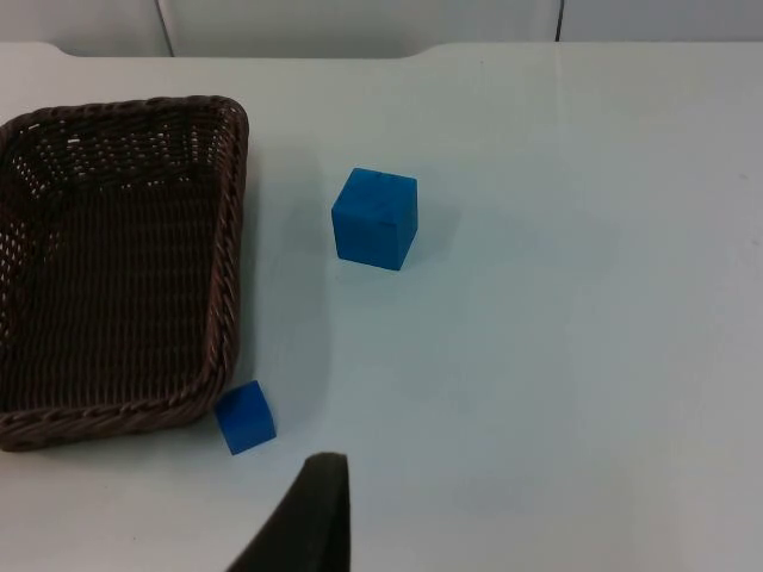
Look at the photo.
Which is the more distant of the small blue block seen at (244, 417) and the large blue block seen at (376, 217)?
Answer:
the large blue block
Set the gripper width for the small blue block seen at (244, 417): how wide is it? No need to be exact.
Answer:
30 millimetres
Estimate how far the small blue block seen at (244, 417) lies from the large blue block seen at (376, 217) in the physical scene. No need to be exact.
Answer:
164 millimetres
